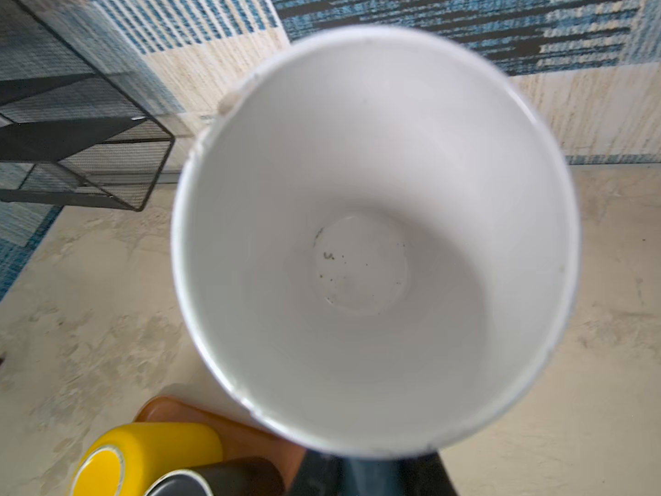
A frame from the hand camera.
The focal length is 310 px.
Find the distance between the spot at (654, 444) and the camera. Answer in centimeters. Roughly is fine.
22 cm
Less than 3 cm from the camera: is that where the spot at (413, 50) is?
no
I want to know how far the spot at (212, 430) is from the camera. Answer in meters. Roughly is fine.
0.35 m
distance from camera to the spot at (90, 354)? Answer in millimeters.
491 mm
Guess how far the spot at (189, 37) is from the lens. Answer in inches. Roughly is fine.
15 in
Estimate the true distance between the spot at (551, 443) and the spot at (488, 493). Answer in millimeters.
239 mm
